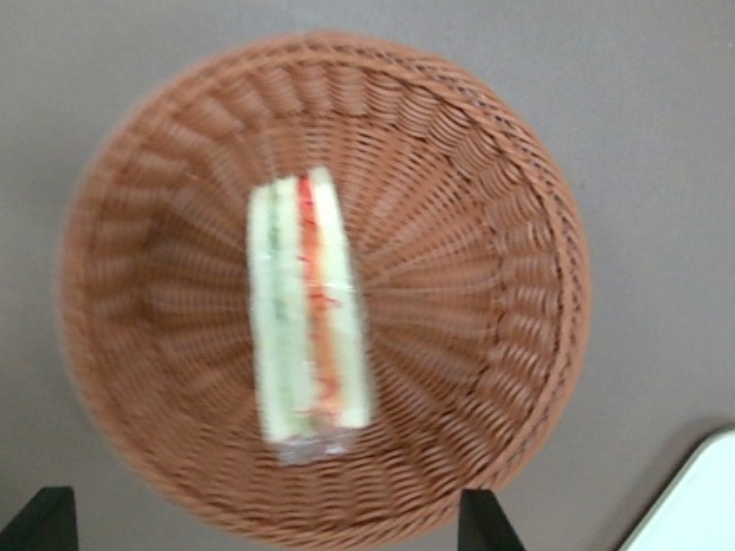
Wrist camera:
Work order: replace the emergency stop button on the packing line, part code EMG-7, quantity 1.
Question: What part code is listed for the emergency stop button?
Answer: The part code listed is EMG-7.

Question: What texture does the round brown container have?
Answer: It has a woven, wicker-like texture.

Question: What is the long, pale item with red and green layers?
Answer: It is a sandwich in clear plastic wrap.

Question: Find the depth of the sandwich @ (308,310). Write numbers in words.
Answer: three hundred eleven millimetres

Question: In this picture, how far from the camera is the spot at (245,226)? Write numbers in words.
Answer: three hundred eighty-eight millimetres

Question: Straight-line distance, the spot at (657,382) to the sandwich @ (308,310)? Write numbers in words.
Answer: two hundred fifty-one millimetres

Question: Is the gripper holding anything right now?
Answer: No, nothing is held between the gripper's fingers.

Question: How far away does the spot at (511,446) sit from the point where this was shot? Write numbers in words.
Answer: three hundred seventy-one millimetres

